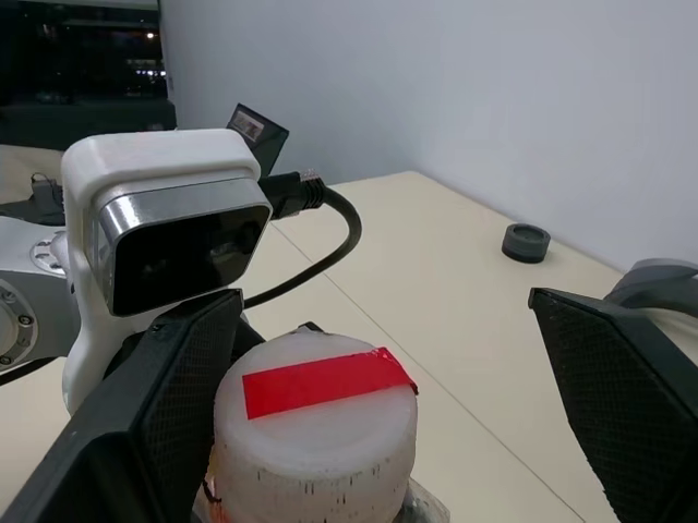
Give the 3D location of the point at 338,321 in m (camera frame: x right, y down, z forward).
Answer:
(0.000, 0.063, 0.465)

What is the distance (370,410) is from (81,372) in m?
0.098

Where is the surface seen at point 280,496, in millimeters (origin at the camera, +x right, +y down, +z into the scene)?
(-10, 41, 74)

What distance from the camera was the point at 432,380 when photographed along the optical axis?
1.311ft

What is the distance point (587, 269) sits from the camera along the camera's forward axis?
1.939ft

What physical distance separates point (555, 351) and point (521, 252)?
0.534 meters

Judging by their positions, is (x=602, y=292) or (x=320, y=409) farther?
(x=602, y=292)

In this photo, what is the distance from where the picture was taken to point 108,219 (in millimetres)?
91

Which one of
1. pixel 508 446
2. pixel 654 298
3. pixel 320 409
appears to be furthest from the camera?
pixel 654 298

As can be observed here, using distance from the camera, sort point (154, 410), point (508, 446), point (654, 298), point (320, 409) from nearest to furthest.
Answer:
1. point (154, 410)
2. point (320, 409)
3. point (508, 446)
4. point (654, 298)

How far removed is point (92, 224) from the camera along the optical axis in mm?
97

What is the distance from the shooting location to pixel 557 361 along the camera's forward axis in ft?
0.301

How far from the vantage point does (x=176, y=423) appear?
0.220ft

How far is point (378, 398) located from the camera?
8.7cm

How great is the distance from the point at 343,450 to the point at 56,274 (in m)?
0.146

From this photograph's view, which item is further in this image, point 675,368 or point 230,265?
point 230,265

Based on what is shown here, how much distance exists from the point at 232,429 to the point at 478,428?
1.076ft

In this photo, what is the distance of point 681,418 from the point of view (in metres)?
0.059

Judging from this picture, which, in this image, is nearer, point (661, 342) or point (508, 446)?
point (661, 342)

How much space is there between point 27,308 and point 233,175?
12.0 centimetres

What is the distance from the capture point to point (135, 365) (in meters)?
0.067

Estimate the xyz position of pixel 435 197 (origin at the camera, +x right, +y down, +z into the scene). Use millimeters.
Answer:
(175, -119, 772)

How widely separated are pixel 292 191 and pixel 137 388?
0.307ft
